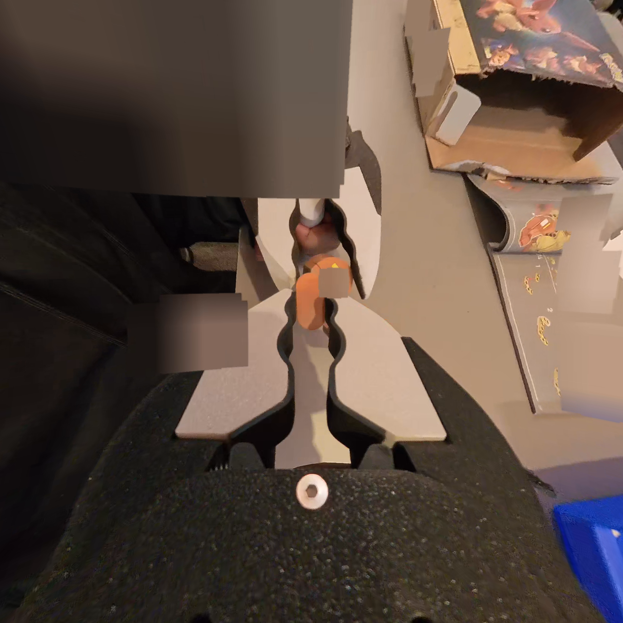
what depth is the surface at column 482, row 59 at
32.2 centimetres

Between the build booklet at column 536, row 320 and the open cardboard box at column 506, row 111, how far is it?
35.4 centimetres

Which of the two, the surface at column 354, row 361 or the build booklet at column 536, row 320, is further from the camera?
the build booklet at column 536, row 320

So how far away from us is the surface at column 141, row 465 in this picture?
5.7 centimetres

